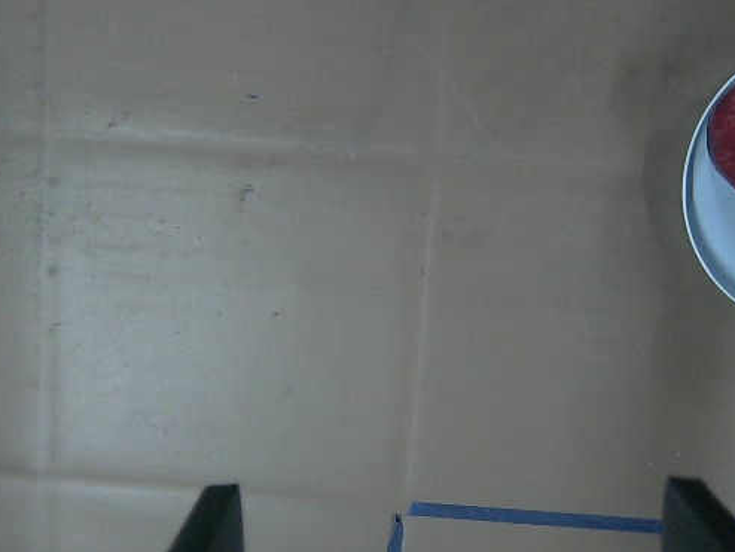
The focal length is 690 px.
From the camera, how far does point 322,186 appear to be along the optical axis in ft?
1.45

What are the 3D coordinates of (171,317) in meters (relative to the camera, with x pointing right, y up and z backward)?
(-0.128, -0.027, -0.459)

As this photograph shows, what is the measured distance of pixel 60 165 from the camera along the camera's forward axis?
0.45 metres

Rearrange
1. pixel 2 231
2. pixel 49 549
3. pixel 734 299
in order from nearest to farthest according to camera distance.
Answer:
pixel 734 299, pixel 2 231, pixel 49 549

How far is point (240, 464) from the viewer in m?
0.47

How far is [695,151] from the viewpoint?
0.41m

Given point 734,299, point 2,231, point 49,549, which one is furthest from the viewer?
point 49,549

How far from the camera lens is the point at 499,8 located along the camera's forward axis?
0.42 m

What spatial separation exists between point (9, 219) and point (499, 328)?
324mm

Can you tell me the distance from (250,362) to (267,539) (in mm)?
125

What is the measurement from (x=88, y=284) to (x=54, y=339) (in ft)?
0.14

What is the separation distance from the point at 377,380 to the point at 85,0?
302 millimetres

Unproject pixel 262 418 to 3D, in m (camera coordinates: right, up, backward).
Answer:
(-0.070, -0.095, -0.468)

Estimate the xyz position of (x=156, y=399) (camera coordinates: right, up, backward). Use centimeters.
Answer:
(-13.9, -8.2, -46.8)

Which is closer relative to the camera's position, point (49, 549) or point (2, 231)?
point (2, 231)

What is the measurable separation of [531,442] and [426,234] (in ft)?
0.52

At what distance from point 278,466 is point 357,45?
28.1cm

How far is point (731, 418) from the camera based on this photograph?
1.489 ft

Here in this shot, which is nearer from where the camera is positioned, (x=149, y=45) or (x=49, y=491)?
(x=149, y=45)

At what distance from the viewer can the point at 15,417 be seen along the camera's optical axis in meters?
0.47

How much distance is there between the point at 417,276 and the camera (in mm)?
447

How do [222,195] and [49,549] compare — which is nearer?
[222,195]

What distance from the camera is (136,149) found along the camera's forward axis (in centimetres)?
44.2
